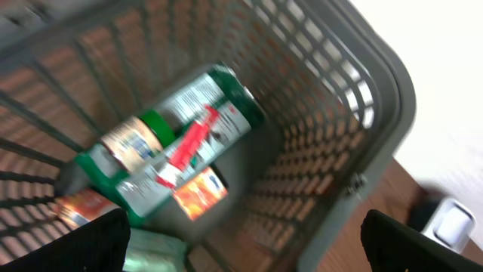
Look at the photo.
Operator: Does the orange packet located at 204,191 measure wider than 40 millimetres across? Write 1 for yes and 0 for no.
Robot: 1
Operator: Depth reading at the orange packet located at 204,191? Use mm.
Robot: 394 millimetres
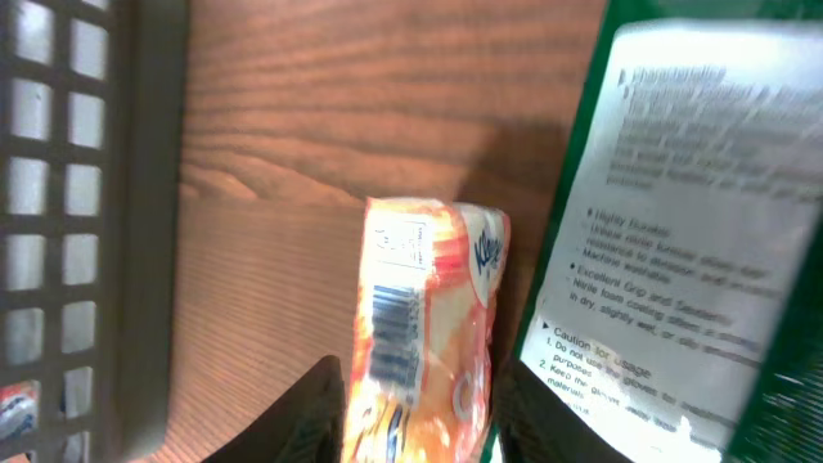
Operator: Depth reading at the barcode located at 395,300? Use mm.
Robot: 94 millimetres
